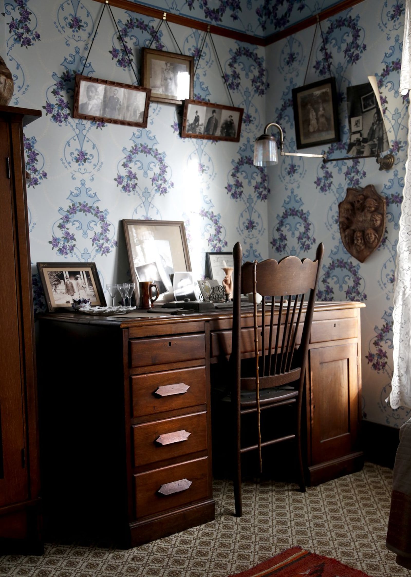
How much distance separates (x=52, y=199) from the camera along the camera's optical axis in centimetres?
269

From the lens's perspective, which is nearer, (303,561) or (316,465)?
(303,561)

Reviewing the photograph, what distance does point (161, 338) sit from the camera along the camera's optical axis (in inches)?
84.3

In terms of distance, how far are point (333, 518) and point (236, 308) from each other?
0.98 meters

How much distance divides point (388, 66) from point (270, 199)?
42.9 inches

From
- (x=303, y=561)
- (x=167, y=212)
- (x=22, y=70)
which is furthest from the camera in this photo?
(x=167, y=212)

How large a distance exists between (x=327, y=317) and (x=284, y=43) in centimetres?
184

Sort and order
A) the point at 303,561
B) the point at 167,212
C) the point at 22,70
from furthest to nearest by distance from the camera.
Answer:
1. the point at 167,212
2. the point at 22,70
3. the point at 303,561

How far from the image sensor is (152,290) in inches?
114

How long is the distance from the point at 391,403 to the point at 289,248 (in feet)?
3.97

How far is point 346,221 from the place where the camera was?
3096 mm

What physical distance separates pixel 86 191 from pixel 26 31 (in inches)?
31.3

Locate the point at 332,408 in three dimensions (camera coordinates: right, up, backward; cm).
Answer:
(64, -60, -273)

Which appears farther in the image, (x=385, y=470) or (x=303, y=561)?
(x=385, y=470)

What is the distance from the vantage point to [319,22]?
3207mm

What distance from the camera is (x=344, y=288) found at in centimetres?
315

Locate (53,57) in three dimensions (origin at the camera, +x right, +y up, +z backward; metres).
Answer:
(-0.75, 1.14, -2.67)

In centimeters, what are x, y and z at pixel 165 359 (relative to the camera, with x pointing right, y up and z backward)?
(-16, -28, -215)

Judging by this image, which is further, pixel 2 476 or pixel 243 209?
pixel 243 209

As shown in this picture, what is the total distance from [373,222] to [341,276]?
1.27 feet

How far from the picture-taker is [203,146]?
326cm

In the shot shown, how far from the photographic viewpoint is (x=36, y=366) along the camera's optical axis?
2322 mm

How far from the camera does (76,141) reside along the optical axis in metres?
2.76
